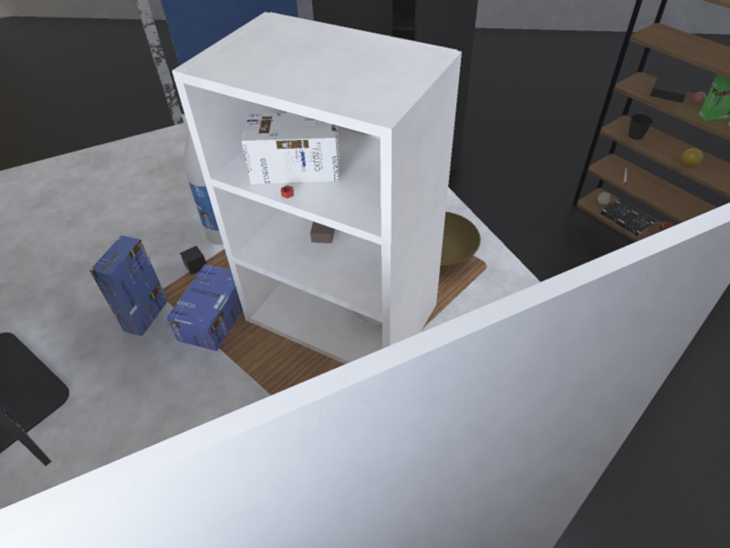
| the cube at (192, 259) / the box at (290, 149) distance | 17.3 inches |
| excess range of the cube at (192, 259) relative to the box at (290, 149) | 13.7 inches |
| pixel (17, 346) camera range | 37.7 inches |
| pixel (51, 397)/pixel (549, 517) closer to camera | pixel (51, 397) |
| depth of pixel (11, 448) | 33.0 inches |
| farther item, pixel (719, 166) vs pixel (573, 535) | pixel (719, 166) |
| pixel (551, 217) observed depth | 99.8 inches |
